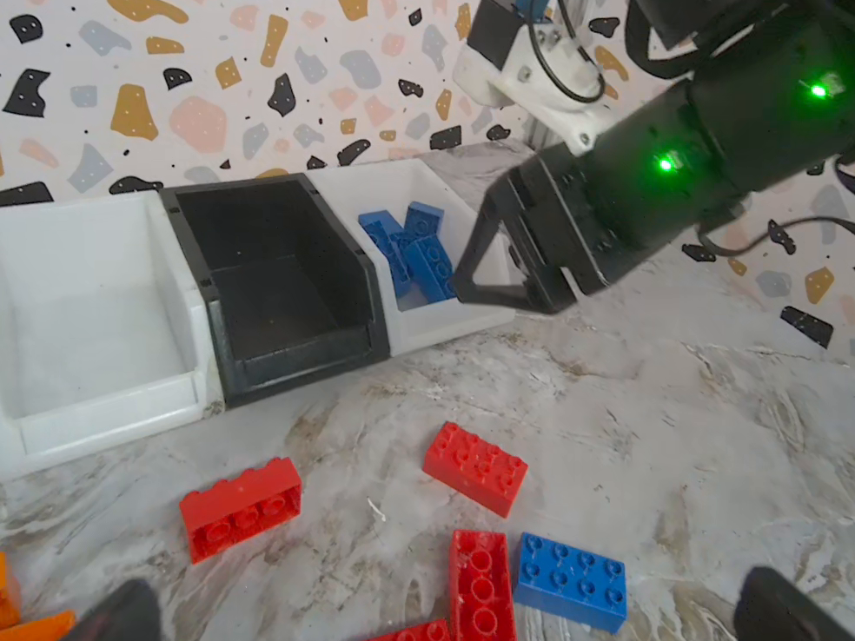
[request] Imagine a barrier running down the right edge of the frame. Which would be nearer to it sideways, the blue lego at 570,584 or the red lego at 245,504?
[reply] the blue lego
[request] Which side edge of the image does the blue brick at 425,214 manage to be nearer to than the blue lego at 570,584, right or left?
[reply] left
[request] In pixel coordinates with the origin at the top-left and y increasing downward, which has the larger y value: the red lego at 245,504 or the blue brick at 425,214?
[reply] the red lego
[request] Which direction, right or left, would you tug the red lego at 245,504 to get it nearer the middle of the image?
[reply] right
